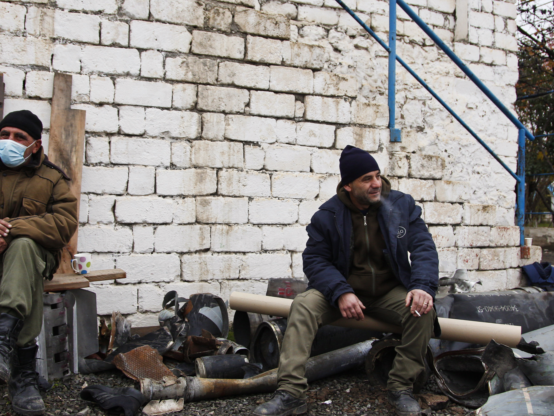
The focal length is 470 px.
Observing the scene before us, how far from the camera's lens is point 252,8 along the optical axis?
4406 millimetres

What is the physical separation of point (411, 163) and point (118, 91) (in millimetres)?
2846

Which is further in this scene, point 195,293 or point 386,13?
point 386,13

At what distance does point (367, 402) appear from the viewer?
288cm

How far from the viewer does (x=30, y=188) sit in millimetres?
2921

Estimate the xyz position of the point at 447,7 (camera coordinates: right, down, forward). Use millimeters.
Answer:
(2153, -2544, 6099)

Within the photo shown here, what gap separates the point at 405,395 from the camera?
274 cm

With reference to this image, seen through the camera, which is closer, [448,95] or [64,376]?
[64,376]

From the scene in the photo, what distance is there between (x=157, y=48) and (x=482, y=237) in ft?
12.5

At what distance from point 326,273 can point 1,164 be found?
7.09 feet

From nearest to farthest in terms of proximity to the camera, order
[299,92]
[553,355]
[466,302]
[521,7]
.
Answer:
[553,355], [466,302], [299,92], [521,7]

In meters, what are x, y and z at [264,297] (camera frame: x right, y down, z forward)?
(-0.09, 0.62, 3.34)

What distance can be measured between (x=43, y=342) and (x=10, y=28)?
253cm

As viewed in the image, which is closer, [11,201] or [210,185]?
[11,201]

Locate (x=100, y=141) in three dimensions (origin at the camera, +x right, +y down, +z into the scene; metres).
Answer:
(-1.49, -0.56, 3.89)

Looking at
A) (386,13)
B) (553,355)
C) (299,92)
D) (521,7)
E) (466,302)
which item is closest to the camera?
(553,355)

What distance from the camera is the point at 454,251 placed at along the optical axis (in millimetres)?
5022

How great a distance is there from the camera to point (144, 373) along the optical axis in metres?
2.89

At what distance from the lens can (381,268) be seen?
9.87ft

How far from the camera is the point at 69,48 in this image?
12.5 ft

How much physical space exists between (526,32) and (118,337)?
11823 mm

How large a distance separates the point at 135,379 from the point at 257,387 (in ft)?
2.42

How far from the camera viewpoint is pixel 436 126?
19.0 ft
